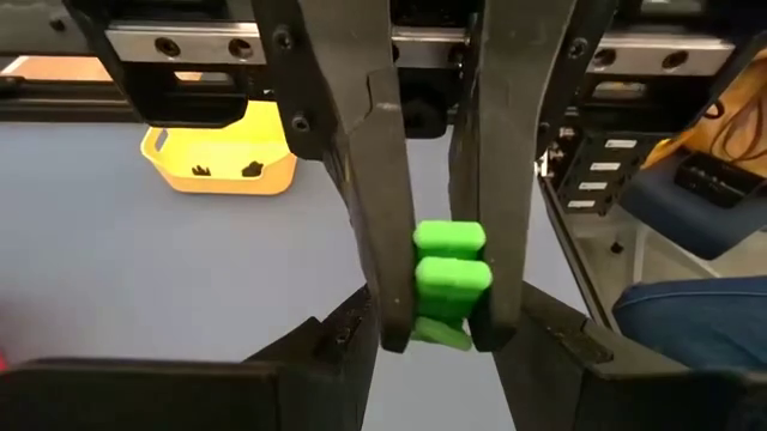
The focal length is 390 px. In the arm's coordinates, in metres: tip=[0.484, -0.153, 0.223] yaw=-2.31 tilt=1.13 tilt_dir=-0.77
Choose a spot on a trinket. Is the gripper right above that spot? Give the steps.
Trinket: at (450, 281)
Spot straight below the gripper: (422, 287)
Offset right in the picture ≈ -0.003 m
Offset up in the picture ≈ -0.027 m
Picture right, in the arm's axes = (cos(yaw), sin(yaw)) = (cos(-2.31), sin(-2.31)) = (-0.674, -0.739)
Picture up, in the arm's axes = (-sin(yaw), cos(yaw)) = (0.739, -0.674)
Move = offset right * picture right + offset up * picture up = -0.003 * (-0.674, -0.739) + (-0.027) * (0.739, -0.674) = (-0.018, 0.020) m
Target = tip + move = (0.484, -0.153) + (-0.018, 0.020) = (0.466, -0.133) m
Length of the move = sqrt((-0.018)^2 + 0.020^2) = 0.027 m
Lined up (within 0.02 m)? 0.027 >= 0.02, so no
